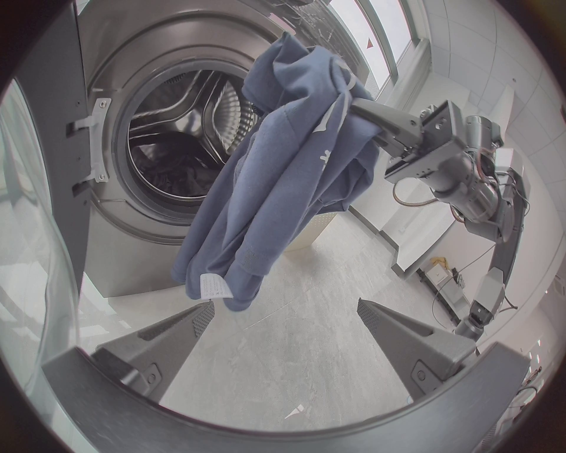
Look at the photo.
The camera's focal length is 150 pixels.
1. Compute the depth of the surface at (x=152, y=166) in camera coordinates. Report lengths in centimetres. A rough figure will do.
Roughly 36 centimetres from the viewpoint.
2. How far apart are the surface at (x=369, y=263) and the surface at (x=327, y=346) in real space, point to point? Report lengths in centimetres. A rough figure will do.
Roughly 102 centimetres in a straight line.
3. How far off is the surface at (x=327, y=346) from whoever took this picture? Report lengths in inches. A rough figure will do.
About 21 inches.
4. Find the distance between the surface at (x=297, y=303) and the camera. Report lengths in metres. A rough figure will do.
Roughly 0.64 metres from the viewpoint.
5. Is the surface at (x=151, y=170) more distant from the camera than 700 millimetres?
No.
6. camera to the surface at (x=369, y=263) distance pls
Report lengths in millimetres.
1312 millimetres, roughly.
